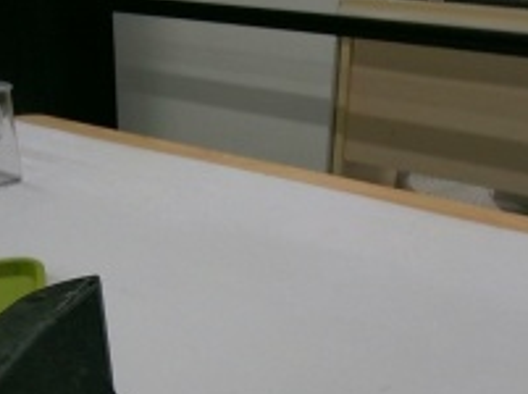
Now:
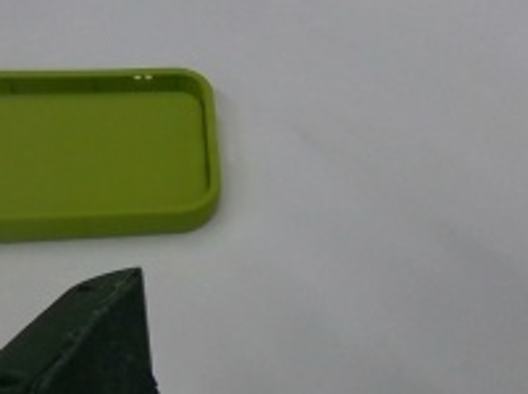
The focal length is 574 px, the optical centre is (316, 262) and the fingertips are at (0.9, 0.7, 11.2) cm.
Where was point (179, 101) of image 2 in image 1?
[17, 281]
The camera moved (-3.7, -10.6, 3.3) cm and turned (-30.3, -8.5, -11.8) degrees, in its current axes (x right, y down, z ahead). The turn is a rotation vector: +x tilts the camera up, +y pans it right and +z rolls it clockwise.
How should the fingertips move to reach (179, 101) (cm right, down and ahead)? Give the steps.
In image 1: (17, 281)
Lens distortion: small
With the camera's turn undone = (17, 281) rotated by (30.3, 8.5, 11.8) degrees = (117, -100)
Disparity in y = -100 − 101 = -201 px
Pixels from centre = -100 − 262 = -362 px
Depth = (focal length × move down − pixels from centre × move ahead) / disparity = (574 × (-10.6) − (-362) × 3.3) / (-201) = (-6084.4 − (-1194.6)) / (-201) = -4889.8 / (-201) = 24.3 cm
Right of the camera = (x − centre x) × depth / focal length = (179 − 316) × 24.3 / 574 = -5.8 cm
Down from the camera = (y − centre y) × depth / focal length = (101 − 262) × 24.3 / 574 = -6.8 cm
Offset = (right, down, depth) − fingertips = (-5.8, -6.8, 24.3) − (0.9, 0.7, 11.2) = (-6.7, -7.5, 13.1) cm
Between the fingers? no
